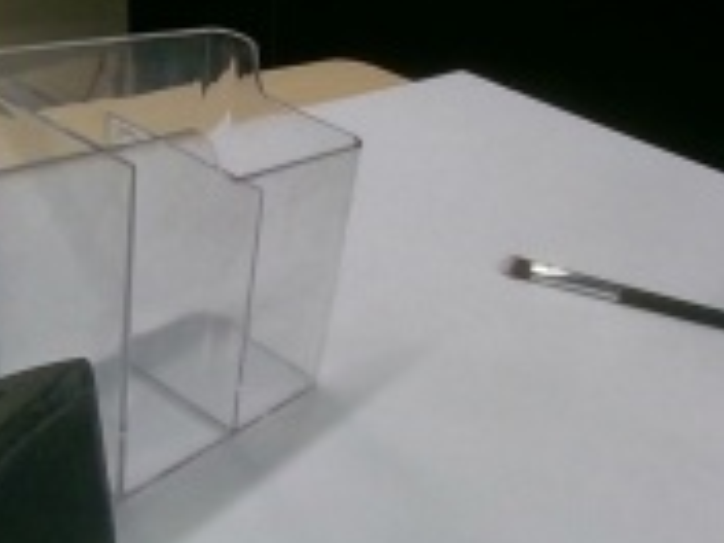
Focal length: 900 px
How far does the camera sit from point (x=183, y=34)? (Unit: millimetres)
The camera is 266 millimetres from point (x=183, y=34).
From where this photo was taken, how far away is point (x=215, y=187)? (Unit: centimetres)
Its depth is about 21.5 centimetres.
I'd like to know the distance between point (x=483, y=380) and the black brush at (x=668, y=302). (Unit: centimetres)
It's about 11.6 centimetres.
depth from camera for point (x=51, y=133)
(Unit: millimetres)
236 millimetres from the camera.
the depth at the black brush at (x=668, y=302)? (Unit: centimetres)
38.3 centimetres or so.
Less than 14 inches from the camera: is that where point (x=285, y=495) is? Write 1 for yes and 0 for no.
1
